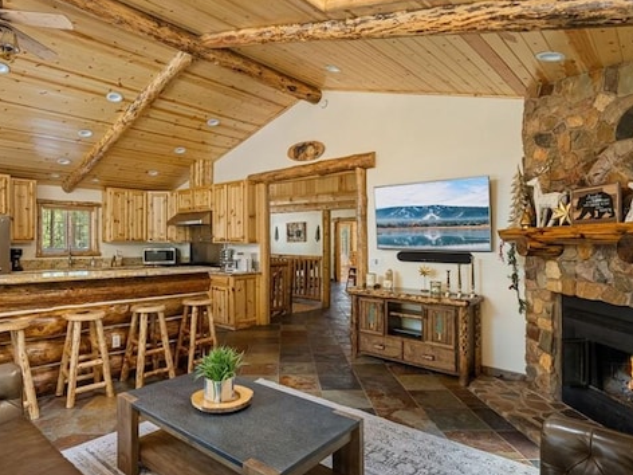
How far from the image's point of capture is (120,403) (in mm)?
2335

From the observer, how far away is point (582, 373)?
3.50 meters

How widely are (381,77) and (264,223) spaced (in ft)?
9.89

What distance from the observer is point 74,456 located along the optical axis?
254 centimetres

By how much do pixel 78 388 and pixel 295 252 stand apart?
8.96 m

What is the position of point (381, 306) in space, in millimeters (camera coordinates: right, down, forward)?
(726, 787, 4649)

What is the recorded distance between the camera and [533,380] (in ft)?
12.8

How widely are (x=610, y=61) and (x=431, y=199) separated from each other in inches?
77.5

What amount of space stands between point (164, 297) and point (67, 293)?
971mm

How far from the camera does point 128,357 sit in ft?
13.3

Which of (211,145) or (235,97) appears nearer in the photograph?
(235,97)

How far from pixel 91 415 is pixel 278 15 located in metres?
3.62

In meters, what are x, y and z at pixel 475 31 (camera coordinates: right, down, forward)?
(1.00, -1.30, 2.73)

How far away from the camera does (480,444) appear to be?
283cm

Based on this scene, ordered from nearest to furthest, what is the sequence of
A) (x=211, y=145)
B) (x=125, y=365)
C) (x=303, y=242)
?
(x=125, y=365) → (x=211, y=145) → (x=303, y=242)

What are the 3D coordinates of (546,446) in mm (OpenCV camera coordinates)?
(945, 863, 1706)

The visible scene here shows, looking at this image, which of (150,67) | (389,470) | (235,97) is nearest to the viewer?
(389,470)

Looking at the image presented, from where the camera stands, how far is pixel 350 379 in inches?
163

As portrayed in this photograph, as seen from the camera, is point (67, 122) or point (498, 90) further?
point (67, 122)

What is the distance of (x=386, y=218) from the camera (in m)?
5.11

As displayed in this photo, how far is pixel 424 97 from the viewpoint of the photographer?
480 cm

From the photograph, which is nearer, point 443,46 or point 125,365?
point 443,46

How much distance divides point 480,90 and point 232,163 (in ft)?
13.9
